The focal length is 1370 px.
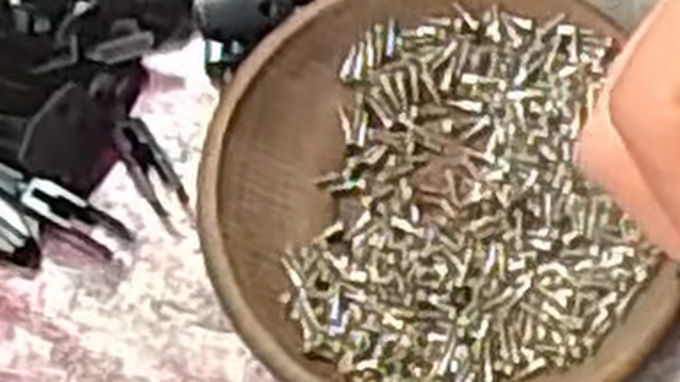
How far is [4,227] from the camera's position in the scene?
33.6 centimetres

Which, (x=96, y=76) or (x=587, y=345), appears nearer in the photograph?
(x=587, y=345)

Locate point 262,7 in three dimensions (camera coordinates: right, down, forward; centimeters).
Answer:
(-1.9, -4.5, 34.6)

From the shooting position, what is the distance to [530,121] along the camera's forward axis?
328 mm

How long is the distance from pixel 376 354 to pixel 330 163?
0.051 m

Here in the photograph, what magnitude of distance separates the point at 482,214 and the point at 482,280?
0.016 meters

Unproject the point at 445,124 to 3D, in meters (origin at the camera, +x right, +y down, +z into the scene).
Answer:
(0.026, -0.016, 0.337)

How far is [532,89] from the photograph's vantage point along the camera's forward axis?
13.04 inches

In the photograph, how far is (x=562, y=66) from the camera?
1.088ft

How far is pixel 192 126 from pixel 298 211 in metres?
0.042

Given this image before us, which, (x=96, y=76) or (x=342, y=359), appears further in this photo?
(x=96, y=76)

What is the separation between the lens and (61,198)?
1.098ft

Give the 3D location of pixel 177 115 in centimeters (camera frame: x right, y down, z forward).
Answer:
(-4.1, -1.9, 35.3)

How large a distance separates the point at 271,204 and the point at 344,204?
1.7 centimetres

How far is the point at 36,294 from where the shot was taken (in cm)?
33.8

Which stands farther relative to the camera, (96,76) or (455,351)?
(96,76)

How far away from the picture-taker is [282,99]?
335 mm

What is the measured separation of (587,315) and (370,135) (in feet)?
0.227

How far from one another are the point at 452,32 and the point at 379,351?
0.083 m

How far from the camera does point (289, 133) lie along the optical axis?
0.333m

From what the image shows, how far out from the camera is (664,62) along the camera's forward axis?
194 millimetres
